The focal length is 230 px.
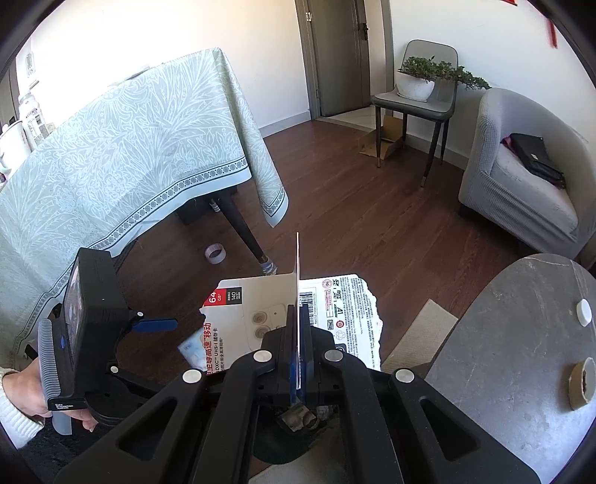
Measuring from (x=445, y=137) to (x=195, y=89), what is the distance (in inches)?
55.52

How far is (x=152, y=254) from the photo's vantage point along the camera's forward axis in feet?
3.242

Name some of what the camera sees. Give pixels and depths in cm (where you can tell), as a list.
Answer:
- card package [268,316]: 13.3 cm
- round grey table [521,327]
- tissue pack [192,348]
- grey armchair [517,156]

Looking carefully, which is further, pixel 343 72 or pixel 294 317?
pixel 343 72

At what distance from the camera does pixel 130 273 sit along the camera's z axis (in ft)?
3.035

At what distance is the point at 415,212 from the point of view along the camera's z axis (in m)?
0.947

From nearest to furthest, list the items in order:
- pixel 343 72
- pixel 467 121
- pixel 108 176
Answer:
pixel 108 176 < pixel 467 121 < pixel 343 72

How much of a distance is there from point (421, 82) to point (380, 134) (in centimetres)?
40.4

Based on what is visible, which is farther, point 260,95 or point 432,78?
point 260,95

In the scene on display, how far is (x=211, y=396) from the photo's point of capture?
0.063 meters

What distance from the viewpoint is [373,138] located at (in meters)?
1.379

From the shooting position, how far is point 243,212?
3.578 feet

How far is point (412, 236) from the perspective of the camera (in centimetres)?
85.8

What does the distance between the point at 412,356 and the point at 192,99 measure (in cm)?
81.5

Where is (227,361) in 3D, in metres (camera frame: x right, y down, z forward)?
(-0.041, 0.065, 0.118)

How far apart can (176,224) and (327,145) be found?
114.2 cm

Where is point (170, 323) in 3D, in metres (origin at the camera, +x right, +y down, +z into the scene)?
(-0.146, 0.083, 0.223)

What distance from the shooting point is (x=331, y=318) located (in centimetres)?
12.5
